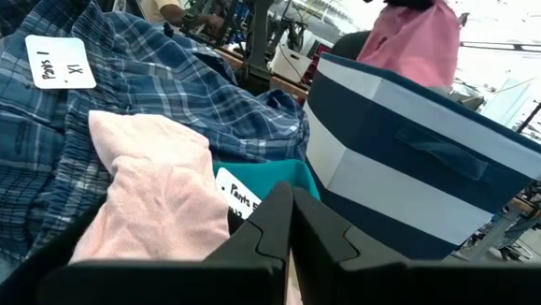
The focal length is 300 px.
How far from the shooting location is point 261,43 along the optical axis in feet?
2.52

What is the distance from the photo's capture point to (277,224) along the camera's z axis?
76 millimetres

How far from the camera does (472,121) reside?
36.6 cm

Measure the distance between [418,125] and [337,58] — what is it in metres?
0.17

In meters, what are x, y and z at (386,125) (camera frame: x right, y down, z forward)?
(0.138, -0.032, 0.369)

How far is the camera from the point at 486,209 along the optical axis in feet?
1.41

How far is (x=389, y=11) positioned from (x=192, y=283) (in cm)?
63.7

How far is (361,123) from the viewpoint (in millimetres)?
372

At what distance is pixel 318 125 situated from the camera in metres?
0.48

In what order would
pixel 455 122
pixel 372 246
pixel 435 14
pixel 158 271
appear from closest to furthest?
pixel 158 271, pixel 372 246, pixel 455 122, pixel 435 14

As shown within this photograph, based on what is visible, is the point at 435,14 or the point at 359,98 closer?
the point at 359,98

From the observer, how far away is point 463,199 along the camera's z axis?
420mm

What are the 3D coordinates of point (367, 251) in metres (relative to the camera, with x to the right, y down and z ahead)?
(0.020, 0.020, 0.063)

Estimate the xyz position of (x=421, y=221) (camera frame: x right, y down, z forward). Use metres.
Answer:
(0.212, 0.097, 0.432)

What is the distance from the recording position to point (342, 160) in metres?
0.39

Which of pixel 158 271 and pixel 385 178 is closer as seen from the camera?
pixel 158 271

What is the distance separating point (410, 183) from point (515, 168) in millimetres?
133

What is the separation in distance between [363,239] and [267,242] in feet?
0.07

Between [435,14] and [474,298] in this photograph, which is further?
[435,14]

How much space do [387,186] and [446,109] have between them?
0.12 metres

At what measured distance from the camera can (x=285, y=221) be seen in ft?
0.26

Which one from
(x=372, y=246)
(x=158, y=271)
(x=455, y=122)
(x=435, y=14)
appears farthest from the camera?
(x=435, y=14)

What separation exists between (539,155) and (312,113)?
30.5 centimetres
